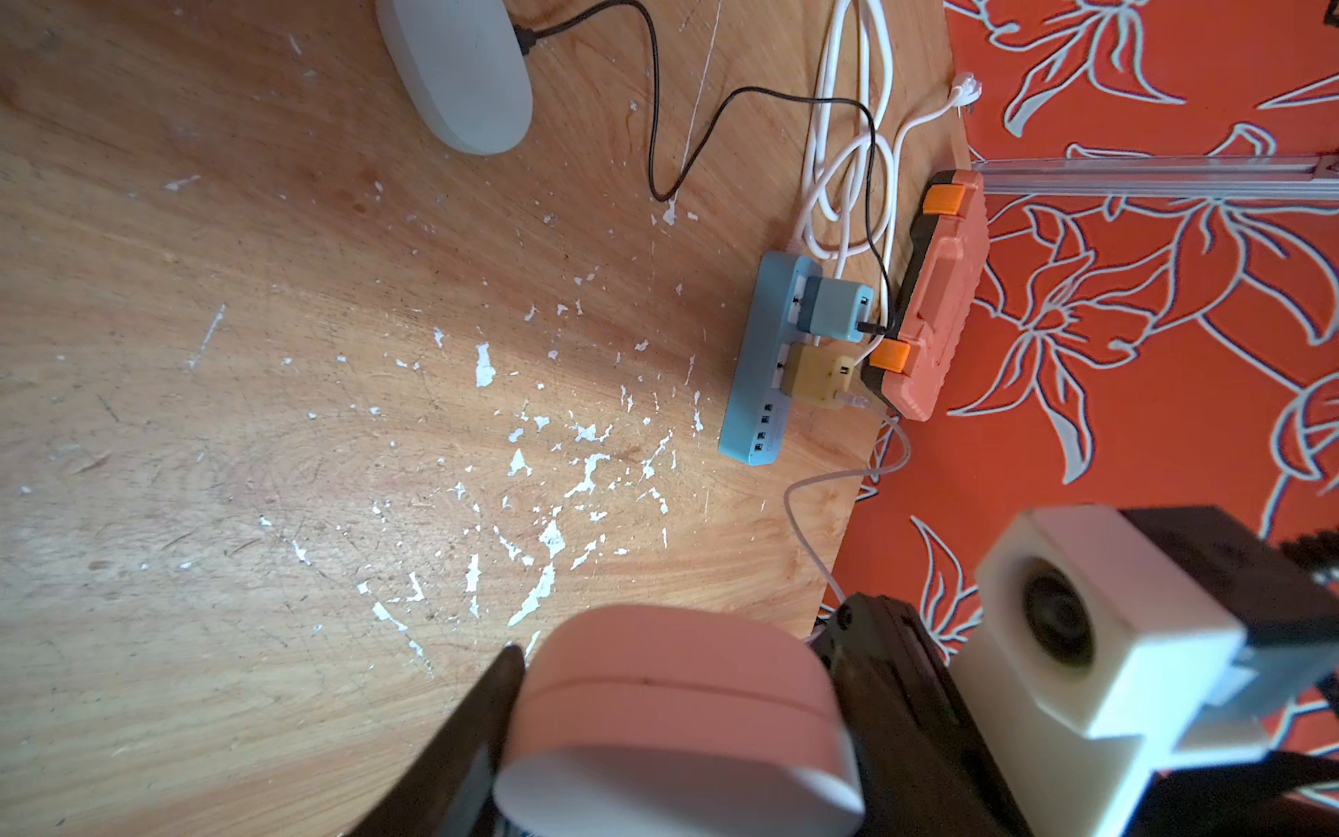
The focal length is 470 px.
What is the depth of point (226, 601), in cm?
17.3
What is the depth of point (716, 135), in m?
0.30
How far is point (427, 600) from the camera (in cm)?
23.3
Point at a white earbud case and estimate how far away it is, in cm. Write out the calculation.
Position in the image: (674, 695)
Opposite edges: (511, 720), (842, 720)
Apparent span = 842 − 511 = 331 px
Physical span ≈ 5.0 cm
Depth = focal length × physical span ÷ apparent span = 470 × 5.0 ÷ 331 = 7.1 cm
